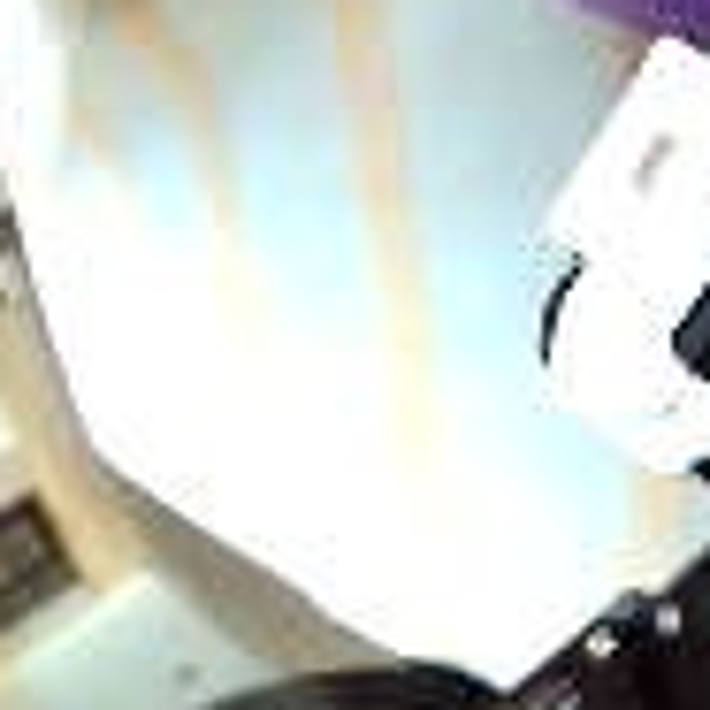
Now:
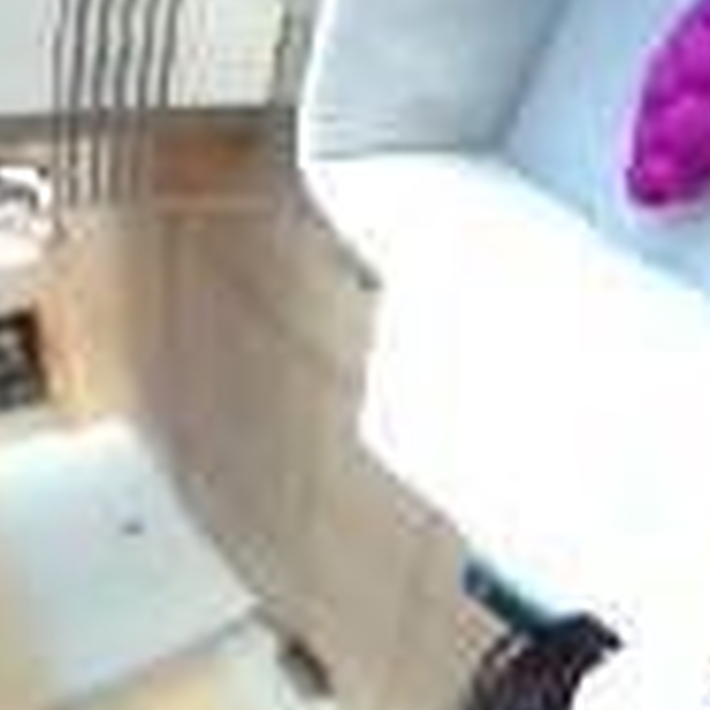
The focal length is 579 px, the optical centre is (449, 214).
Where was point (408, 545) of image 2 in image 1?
hidden
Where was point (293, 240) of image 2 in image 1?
hidden
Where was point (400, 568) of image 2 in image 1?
hidden
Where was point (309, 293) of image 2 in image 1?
hidden
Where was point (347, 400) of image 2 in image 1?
hidden
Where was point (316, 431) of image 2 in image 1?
hidden
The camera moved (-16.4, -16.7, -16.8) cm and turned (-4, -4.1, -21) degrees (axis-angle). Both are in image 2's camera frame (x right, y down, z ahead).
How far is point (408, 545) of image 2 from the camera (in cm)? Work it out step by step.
In image 1: hidden, so can't triangulate
Estimated depth ≈ 177.6 cm
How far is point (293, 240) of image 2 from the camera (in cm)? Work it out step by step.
In image 1: hidden, so can't triangulate
Estimated depth ≈ 194.8 cm
